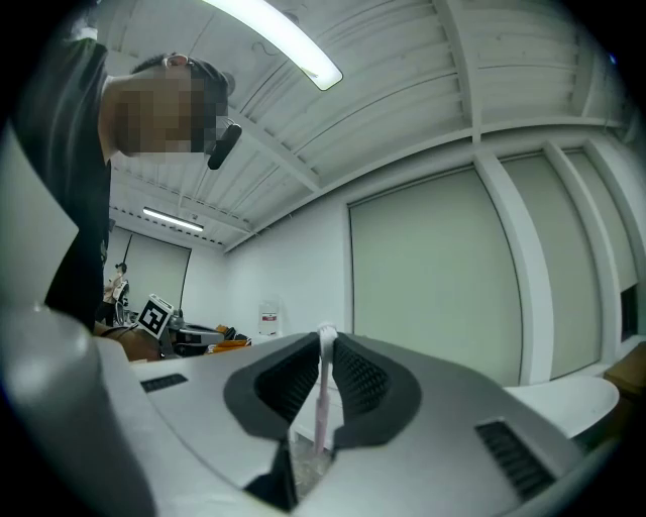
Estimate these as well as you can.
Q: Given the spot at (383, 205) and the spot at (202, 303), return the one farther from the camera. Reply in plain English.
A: The spot at (202, 303) is further away.
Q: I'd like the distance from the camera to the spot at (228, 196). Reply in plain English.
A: Approximately 2.14 metres.
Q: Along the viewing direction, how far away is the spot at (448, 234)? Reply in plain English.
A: Roughly 1.16 metres.
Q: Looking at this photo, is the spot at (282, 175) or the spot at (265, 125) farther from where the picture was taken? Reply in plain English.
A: I'd go with the spot at (282, 175).
